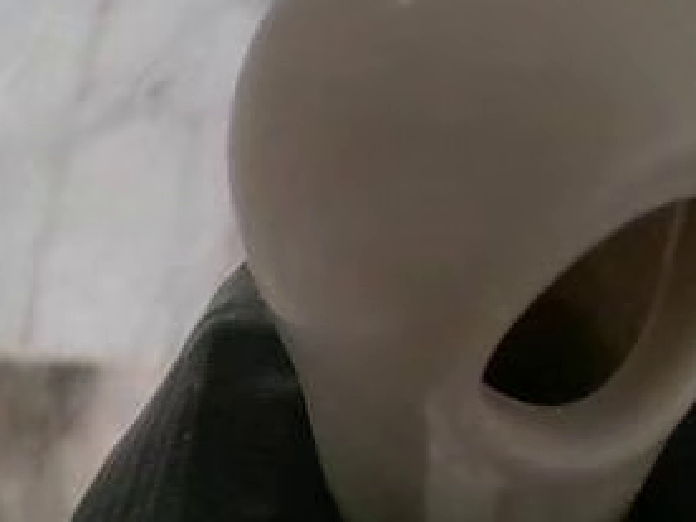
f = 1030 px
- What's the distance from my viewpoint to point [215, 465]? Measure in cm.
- 6.0 cm.
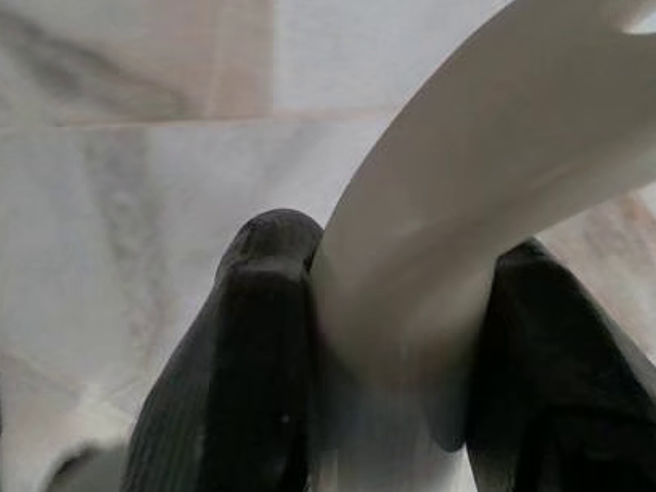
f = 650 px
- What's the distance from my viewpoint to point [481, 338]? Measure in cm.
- 7.3 cm.
